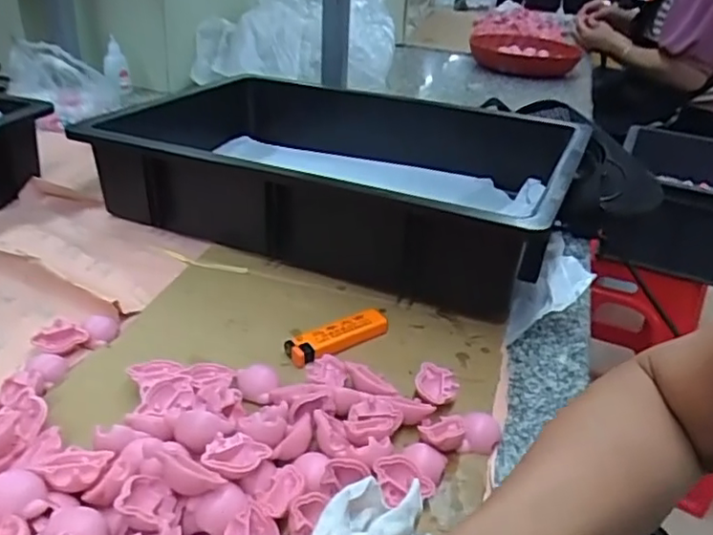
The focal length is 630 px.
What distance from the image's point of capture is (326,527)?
1.015 feet

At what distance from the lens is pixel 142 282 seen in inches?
20.38

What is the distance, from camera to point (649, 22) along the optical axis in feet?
5.760

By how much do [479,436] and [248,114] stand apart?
22.34 inches

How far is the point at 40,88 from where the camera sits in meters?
0.842

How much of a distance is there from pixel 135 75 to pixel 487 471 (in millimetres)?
940

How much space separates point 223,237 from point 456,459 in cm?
31.7

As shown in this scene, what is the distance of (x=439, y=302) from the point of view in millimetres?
522

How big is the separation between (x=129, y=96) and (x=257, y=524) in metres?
0.782

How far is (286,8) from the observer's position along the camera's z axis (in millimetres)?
1151

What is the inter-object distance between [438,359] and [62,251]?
33.0cm

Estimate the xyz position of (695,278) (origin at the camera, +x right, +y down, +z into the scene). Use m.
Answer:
(0.680, 0.022, 1.258)

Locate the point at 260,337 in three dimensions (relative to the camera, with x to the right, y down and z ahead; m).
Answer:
(-0.074, 0.054, 0.480)

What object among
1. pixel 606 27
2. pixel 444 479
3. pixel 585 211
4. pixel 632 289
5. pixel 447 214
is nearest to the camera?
pixel 444 479

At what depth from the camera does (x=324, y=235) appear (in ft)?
1.599

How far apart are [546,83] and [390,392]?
1.242m

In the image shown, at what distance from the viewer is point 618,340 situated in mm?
1741

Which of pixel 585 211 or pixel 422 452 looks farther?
pixel 585 211

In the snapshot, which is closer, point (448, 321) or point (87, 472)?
point (87, 472)

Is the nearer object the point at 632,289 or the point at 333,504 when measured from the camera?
the point at 333,504

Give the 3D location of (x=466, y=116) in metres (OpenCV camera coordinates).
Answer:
(0.130, -0.179, 0.738)

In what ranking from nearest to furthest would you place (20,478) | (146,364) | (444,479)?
1. (20,478)
2. (444,479)
3. (146,364)

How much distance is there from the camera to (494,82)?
1393 mm
